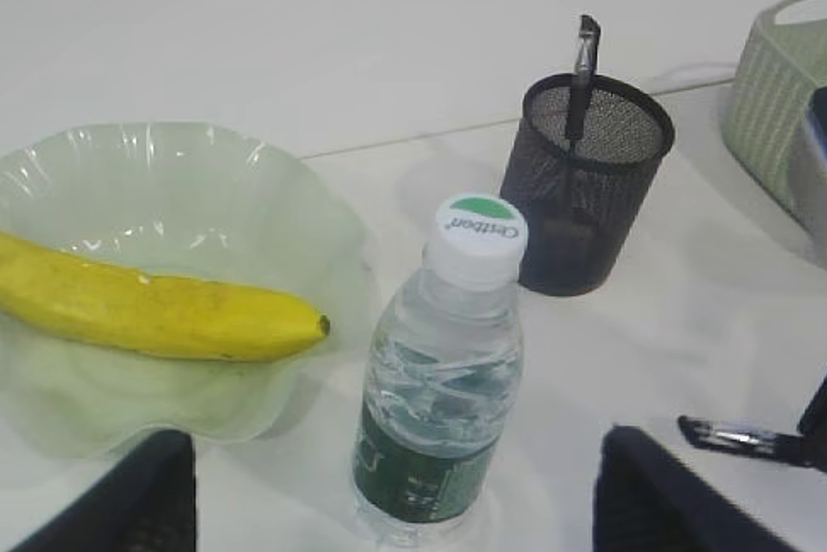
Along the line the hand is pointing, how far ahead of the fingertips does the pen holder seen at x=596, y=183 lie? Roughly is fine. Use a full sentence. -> The fingertips would draw level with the pen holder seen at x=596, y=183 after a forward move of 33cm.
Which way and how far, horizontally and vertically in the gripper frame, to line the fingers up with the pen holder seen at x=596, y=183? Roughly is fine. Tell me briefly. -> It's 11cm to the right and 4cm down.
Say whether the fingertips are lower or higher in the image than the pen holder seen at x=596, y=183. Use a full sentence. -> In the image, the fingertips appear lower than the pen holder seen at x=596, y=183.
